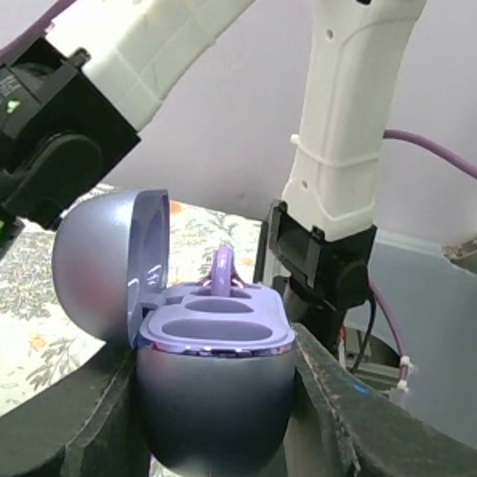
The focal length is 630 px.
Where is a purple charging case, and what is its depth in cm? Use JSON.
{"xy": [213, 338], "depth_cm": 10.7}
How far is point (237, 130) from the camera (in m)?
0.816
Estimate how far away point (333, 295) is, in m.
0.530
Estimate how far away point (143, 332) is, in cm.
10.6
